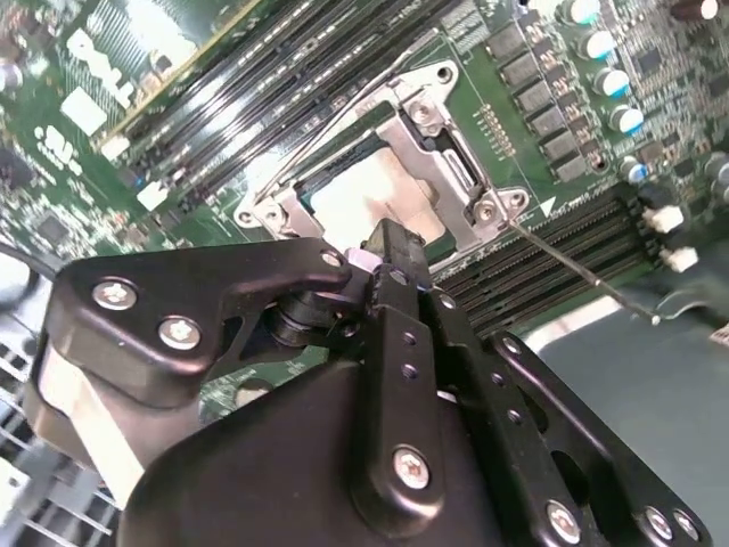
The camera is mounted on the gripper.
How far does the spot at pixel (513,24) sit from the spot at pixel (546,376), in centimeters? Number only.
11.0

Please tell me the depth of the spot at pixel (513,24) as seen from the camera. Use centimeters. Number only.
14.3

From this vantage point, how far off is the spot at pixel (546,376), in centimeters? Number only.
11.1

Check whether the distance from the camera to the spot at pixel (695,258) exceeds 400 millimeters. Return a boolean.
false

